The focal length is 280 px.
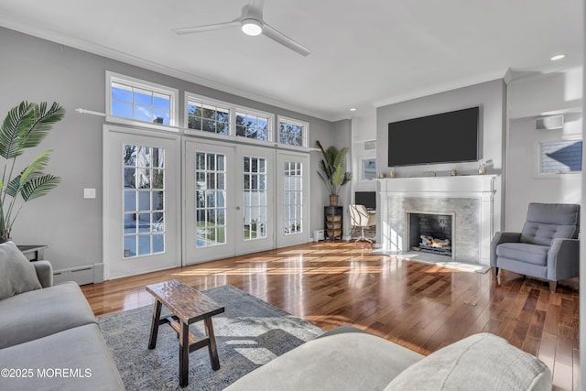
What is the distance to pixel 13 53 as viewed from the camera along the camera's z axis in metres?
2.99

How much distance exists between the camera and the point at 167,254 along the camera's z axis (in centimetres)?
408

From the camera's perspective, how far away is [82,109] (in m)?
3.35

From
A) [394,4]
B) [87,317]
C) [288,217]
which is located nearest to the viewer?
[87,317]

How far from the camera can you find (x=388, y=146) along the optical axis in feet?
17.7

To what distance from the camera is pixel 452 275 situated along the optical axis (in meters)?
3.81

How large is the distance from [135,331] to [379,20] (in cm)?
367

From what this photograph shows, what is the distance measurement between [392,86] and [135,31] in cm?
378

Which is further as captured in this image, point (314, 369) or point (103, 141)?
point (103, 141)

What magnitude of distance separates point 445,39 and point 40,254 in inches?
196

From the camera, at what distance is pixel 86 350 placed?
1.26 meters

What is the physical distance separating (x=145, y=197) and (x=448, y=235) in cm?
501

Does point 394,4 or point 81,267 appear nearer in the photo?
point 394,4

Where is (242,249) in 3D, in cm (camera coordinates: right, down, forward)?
(-91, 97, 500)

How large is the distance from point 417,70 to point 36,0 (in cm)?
446

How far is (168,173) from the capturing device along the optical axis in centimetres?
407

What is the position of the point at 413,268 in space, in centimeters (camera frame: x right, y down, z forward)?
(177, 108, 411)

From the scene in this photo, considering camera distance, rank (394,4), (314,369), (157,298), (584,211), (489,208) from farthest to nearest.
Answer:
(489,208), (394,4), (157,298), (314,369), (584,211)

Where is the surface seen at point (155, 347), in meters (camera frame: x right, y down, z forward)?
(-0.99, 1.09, 2.00)

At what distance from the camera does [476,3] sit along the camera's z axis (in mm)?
2615

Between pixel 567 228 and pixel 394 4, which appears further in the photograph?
pixel 567 228

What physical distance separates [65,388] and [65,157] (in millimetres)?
3124

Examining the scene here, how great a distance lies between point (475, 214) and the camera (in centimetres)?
436
